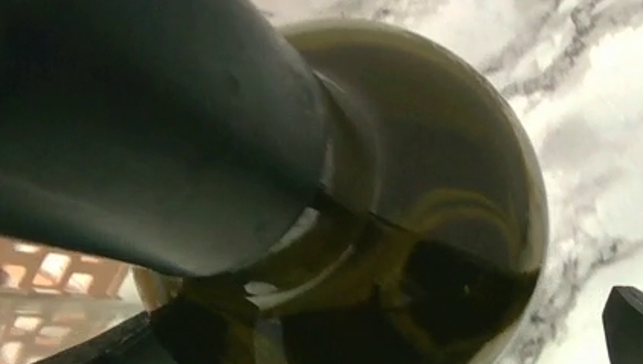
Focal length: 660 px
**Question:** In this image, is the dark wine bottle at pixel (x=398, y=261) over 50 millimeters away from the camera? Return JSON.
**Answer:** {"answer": true}

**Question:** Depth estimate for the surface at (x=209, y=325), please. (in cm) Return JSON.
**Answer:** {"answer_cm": 10.5}

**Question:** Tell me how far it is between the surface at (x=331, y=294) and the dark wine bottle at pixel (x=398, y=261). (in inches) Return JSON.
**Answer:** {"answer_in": 0.4}

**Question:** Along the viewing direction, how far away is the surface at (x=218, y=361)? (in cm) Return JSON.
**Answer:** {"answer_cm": 10.8}

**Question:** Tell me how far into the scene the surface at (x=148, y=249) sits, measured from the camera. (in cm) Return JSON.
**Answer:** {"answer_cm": 6.9}

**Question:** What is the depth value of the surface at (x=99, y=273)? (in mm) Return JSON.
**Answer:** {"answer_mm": 321}

